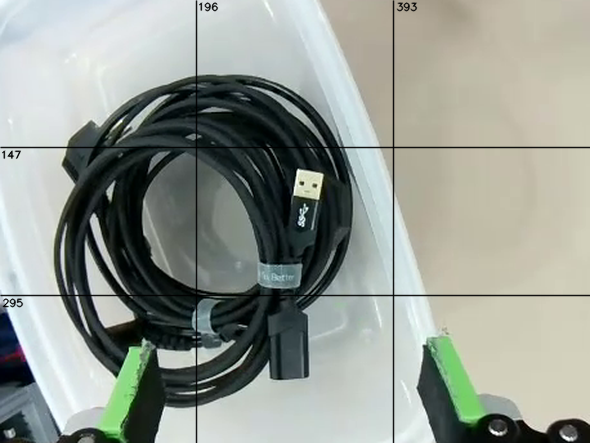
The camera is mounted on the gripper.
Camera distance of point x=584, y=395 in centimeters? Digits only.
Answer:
28.6
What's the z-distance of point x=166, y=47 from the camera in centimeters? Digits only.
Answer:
30.8
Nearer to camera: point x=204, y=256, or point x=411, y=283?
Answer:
point x=411, y=283
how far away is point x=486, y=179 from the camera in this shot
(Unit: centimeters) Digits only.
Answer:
28.9
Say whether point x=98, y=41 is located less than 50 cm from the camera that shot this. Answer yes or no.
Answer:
Yes
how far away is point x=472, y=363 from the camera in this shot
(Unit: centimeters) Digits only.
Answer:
30.0
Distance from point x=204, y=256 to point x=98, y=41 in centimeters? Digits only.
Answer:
17.9
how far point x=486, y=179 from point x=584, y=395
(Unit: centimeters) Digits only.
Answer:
18.1
